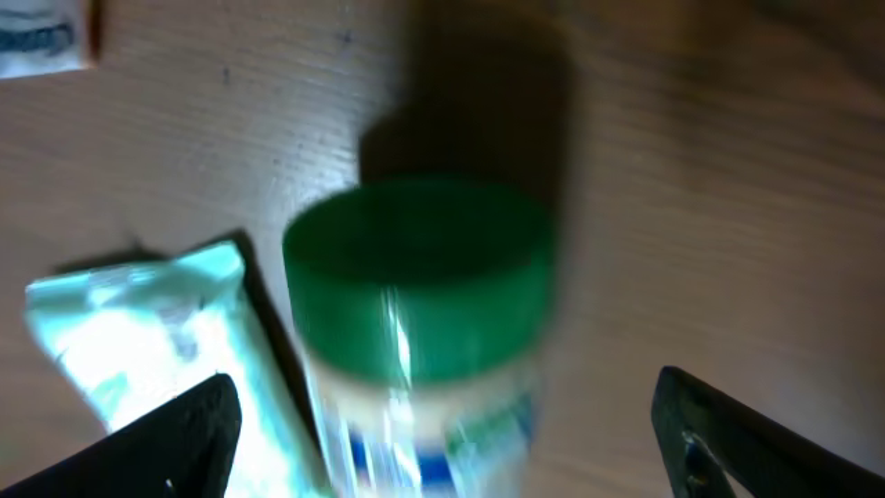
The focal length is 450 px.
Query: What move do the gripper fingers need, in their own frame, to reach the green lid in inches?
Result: left 0.2, up 1.1, forward 0.6
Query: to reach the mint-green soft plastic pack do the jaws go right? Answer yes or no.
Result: No
